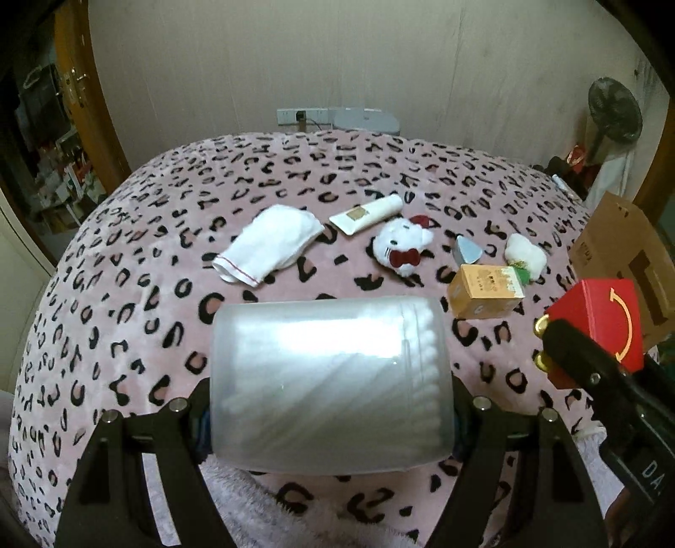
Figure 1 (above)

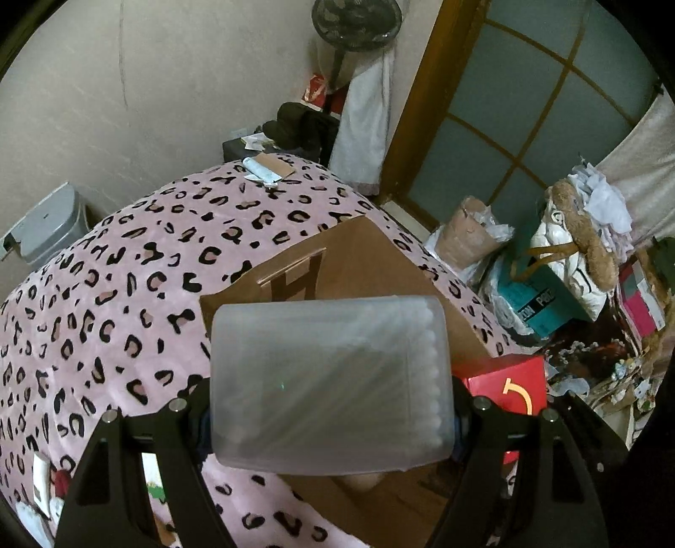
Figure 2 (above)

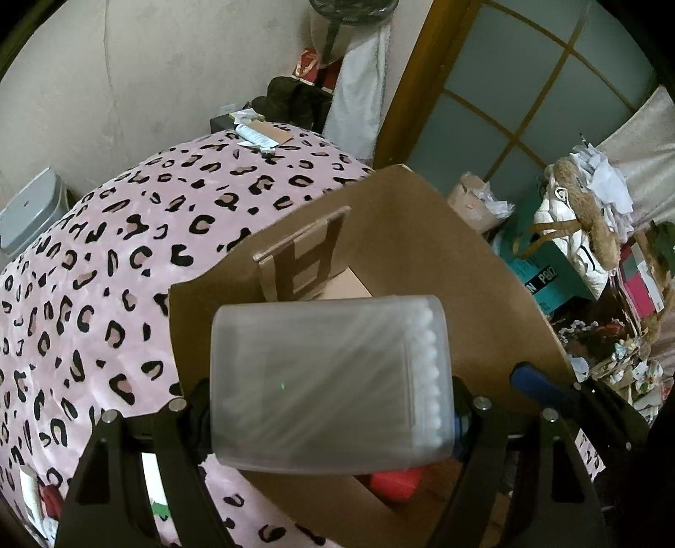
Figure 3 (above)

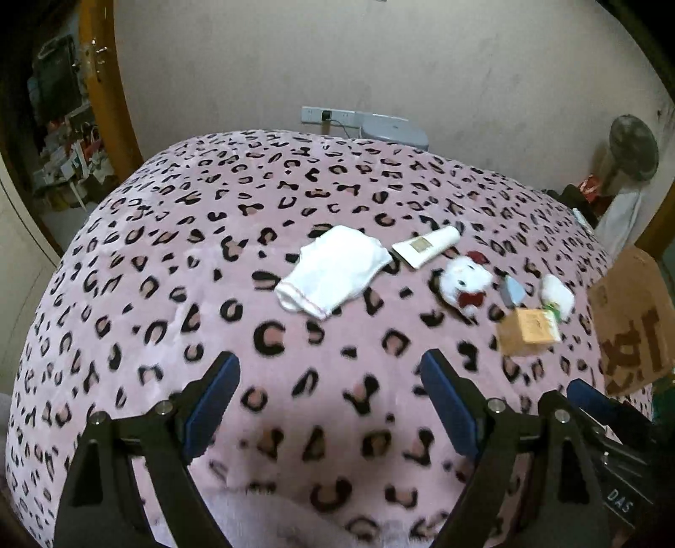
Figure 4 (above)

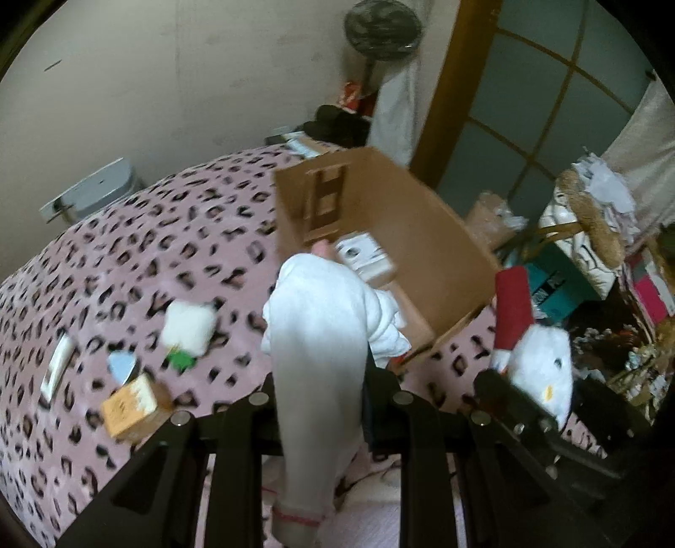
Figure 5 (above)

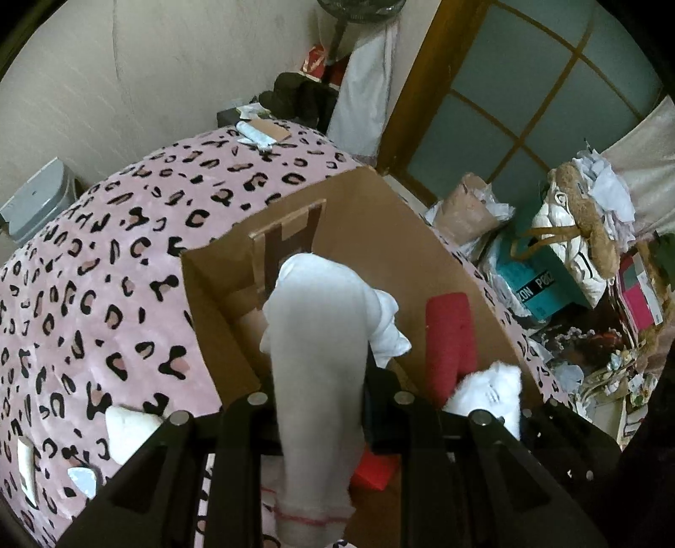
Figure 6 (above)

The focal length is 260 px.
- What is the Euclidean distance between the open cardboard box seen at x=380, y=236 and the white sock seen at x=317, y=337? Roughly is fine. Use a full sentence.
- Measured point to point, the open cardboard box seen at x=380, y=236 and the white sock seen at x=317, y=337 are 5 in apart.
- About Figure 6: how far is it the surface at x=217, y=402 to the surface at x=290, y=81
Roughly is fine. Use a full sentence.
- The real-world distance between the surface at x=217, y=402 and the surface at x=290, y=81 is approximately 43 in.
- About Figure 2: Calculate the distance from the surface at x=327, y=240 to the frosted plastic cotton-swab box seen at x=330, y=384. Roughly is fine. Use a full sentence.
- The distance of the surface at x=327, y=240 from the frosted plastic cotton-swab box seen at x=330, y=384 is about 5 in.
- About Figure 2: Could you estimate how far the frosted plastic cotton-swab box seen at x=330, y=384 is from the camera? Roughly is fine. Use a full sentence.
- The range from the camera to the frosted plastic cotton-swab box seen at x=330, y=384 is 3 in.
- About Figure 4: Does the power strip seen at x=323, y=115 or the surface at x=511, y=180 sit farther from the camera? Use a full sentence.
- Seen from the camera, of the power strip seen at x=323, y=115 and the surface at x=511, y=180 the further one is the power strip seen at x=323, y=115.
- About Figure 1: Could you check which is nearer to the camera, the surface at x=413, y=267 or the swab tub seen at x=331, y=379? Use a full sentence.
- Comparing the surface at x=413, y=267 and the swab tub seen at x=331, y=379, the smaller distance from the camera belongs to the swab tub seen at x=331, y=379.
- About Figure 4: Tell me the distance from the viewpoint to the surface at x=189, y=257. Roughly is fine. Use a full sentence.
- From where the picture was taken, the surface at x=189, y=257 is about 12 in away.
